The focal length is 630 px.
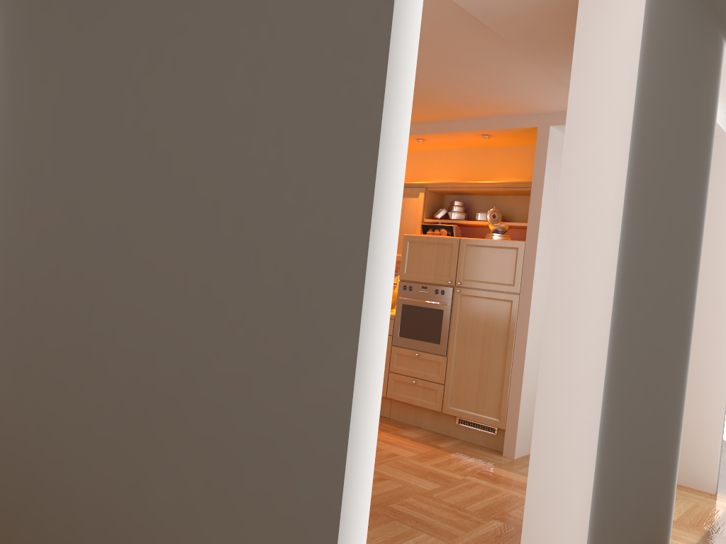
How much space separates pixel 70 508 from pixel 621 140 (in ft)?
7.56

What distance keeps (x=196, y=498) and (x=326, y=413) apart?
54cm

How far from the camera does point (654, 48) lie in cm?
238

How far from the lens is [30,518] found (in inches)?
90.0

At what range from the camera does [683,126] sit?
9.11ft

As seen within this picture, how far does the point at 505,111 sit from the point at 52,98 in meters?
3.50

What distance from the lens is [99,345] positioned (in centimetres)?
204

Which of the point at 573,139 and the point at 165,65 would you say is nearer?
the point at 165,65

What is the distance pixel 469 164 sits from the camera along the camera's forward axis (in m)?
5.99

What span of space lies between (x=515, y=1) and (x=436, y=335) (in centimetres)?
317

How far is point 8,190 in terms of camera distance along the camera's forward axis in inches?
102

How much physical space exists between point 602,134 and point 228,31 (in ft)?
4.63

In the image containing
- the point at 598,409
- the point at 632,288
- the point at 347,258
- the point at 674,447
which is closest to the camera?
the point at 347,258

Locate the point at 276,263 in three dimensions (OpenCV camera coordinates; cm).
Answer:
(-21, -2, 152)

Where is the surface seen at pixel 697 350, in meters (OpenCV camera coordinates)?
(2.47, 0.58, 4.64)

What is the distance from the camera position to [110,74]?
2.10 m

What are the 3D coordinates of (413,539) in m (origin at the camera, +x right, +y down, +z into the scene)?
(0.26, 1.38, 3.23)

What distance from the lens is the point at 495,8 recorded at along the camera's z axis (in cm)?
286

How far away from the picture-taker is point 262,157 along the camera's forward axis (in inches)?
62.0

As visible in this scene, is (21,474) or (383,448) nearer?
(21,474)

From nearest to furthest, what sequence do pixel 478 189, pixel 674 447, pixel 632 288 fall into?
pixel 632 288
pixel 674 447
pixel 478 189

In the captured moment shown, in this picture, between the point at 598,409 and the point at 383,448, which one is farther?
the point at 383,448

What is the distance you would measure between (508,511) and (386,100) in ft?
10.3
